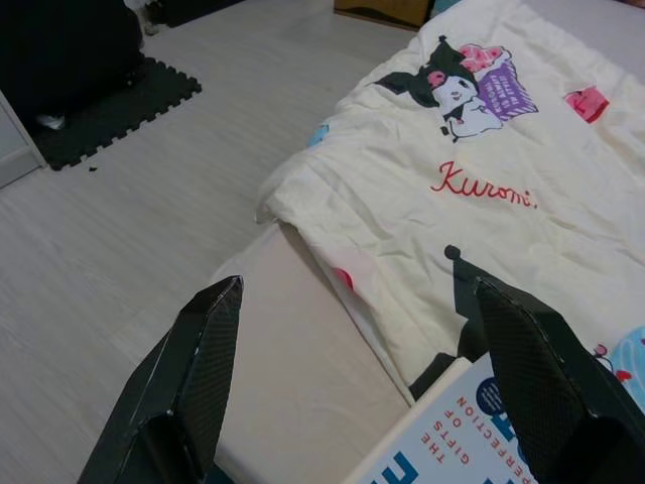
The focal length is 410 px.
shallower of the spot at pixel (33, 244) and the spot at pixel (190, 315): the spot at pixel (190, 315)
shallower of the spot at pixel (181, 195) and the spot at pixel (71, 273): the spot at pixel (71, 273)
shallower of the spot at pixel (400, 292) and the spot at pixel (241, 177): the spot at pixel (400, 292)
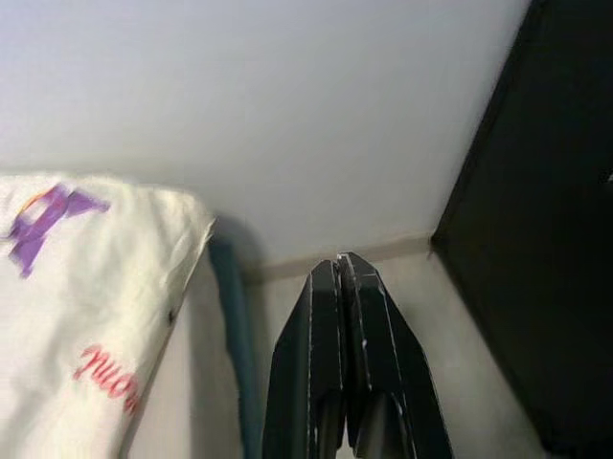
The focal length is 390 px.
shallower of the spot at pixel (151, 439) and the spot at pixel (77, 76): the spot at pixel (151, 439)
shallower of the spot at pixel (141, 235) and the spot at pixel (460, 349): the spot at pixel (141, 235)
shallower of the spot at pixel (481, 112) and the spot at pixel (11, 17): the spot at pixel (11, 17)
